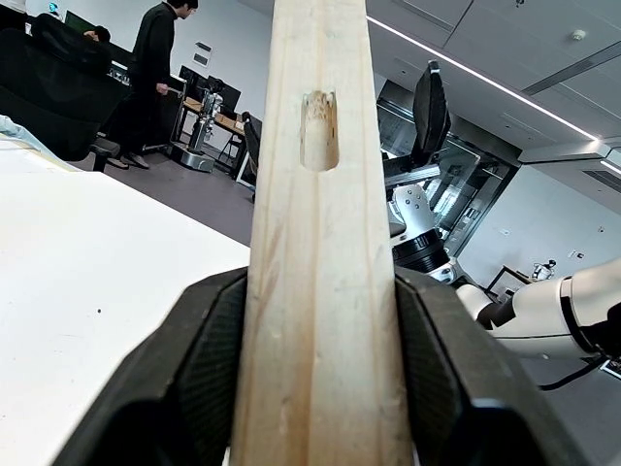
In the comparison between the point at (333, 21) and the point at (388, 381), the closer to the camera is the point at (388, 381).
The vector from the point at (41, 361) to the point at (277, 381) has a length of 29 centimetres.
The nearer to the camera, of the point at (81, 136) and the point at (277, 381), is the point at (277, 381).
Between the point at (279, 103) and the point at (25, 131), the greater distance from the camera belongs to the point at (25, 131).
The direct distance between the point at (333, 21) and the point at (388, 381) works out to 13 centimetres.
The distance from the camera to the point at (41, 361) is 24 centimetres.
